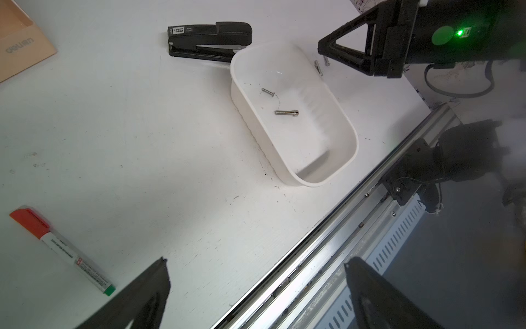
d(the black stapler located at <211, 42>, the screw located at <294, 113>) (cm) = 19.7
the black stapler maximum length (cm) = 14.5
